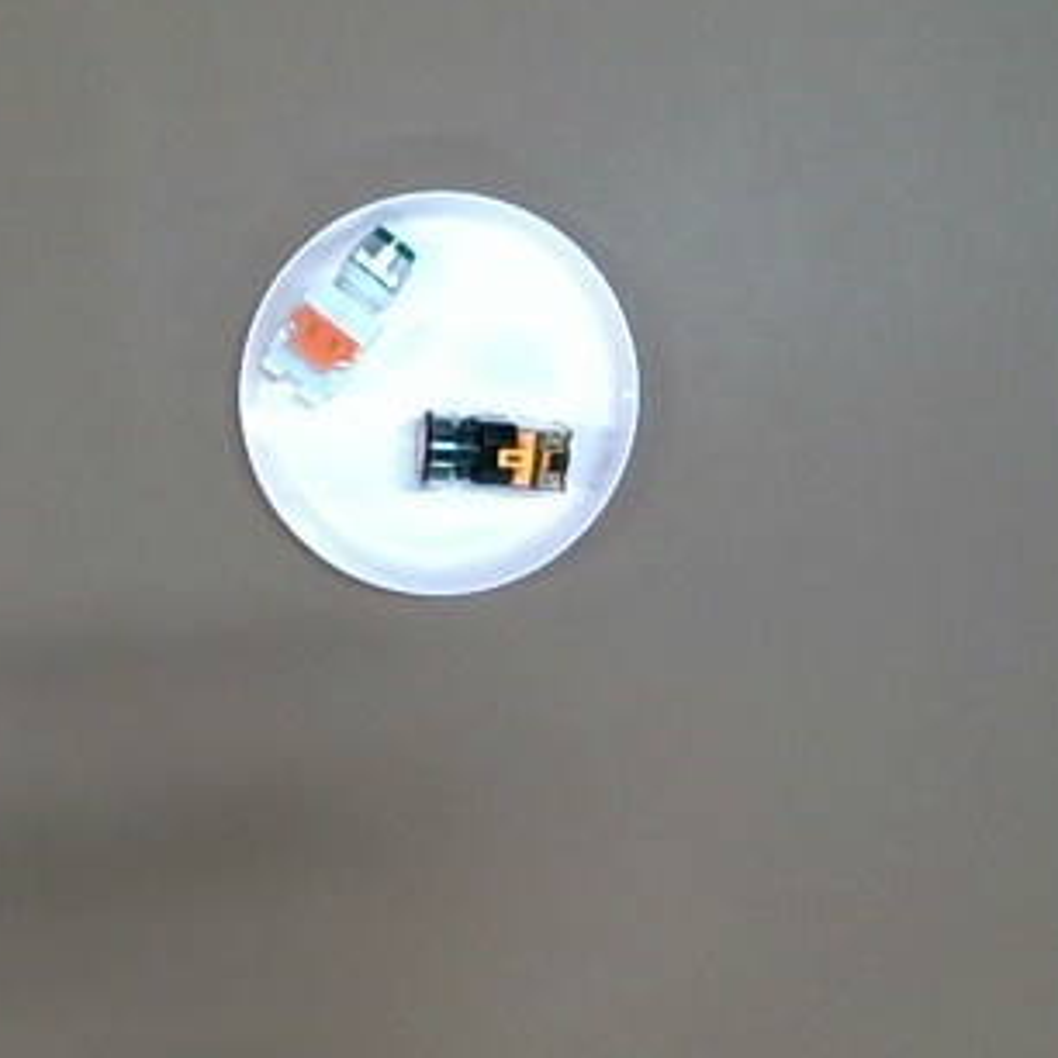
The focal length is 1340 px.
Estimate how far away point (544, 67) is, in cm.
61.0
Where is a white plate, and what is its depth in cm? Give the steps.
Position in the image: (506, 326)
Edge pixels: (299, 254), (580, 535)
Apparent size = sqrt((580 - 299)**2 + (535 - 254)**2) = 397 px
Real size ~ 18.3 cm
Distance from the camera = focal length * real size / apparent size = 1340 * 18.3 / 397 = 61.8 cm
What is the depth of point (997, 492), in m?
0.63
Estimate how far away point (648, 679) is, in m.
0.65
